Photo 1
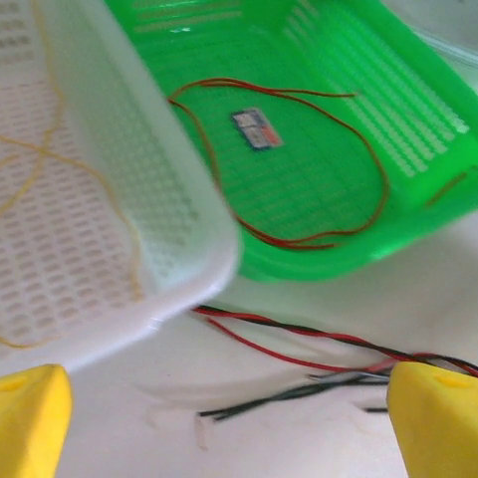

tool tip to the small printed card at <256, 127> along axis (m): 0.334
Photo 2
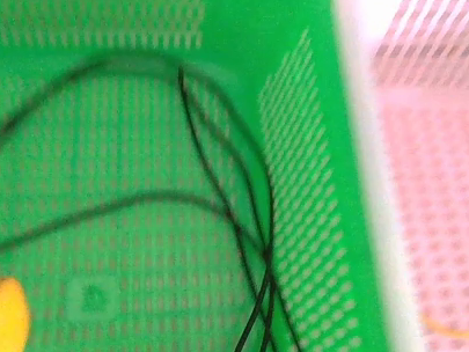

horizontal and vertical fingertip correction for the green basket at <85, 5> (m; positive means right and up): -0.100, +0.022
